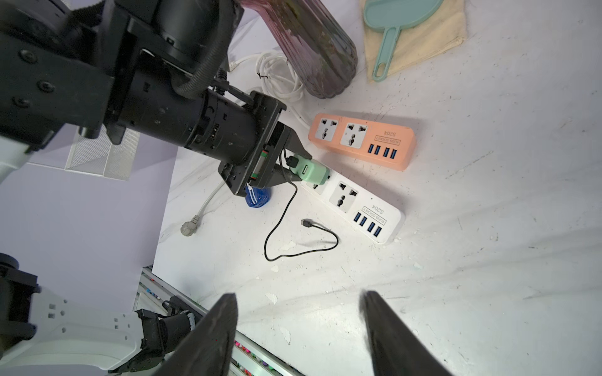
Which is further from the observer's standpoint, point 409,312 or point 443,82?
point 443,82

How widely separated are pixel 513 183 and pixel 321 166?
8.59 inches

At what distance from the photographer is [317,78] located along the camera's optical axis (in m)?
0.349

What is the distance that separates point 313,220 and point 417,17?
0.330 m

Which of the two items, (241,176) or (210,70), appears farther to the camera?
(241,176)

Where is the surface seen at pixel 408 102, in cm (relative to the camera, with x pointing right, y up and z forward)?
(16.5, 11.3, 31.4)

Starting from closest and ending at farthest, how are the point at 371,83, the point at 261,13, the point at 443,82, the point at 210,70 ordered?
1. the point at 210,70
2. the point at 261,13
3. the point at 443,82
4. the point at 371,83

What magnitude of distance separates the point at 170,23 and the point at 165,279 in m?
0.640

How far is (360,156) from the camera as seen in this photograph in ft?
1.032

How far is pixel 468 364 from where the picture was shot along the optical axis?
226 millimetres

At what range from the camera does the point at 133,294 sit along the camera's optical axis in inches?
26.75

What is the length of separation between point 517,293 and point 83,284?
912mm

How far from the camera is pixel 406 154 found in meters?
0.273

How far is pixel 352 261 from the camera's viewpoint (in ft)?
1.033

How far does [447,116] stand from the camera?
0.282 m

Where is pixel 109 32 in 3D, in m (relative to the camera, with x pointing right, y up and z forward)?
(-0.119, 0.090, 0.134)

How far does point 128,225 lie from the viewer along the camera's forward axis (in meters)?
0.655

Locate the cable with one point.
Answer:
[286,211]
